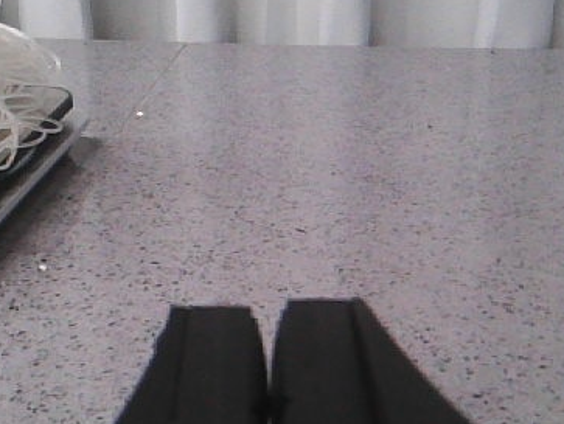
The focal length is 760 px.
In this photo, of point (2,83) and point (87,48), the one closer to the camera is point (2,83).
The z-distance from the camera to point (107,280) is 33.3 centimeters.
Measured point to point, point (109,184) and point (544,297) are 23.0 centimeters apart.
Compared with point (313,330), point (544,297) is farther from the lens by 23.0 centimeters.
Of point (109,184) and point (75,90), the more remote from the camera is point (75,90).
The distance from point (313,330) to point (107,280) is 24.5 centimeters.
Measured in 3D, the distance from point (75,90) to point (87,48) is 12.8 centimeters.
